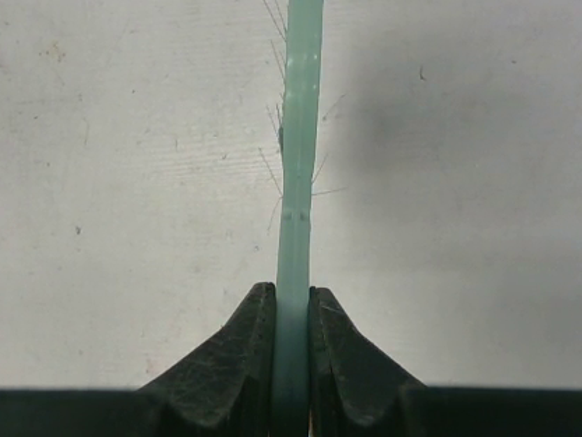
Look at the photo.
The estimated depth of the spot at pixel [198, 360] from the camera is 3.6 inches.
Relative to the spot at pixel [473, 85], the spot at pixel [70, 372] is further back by 2.5 inches.
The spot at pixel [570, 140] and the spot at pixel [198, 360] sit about 11.8 inches from each other.
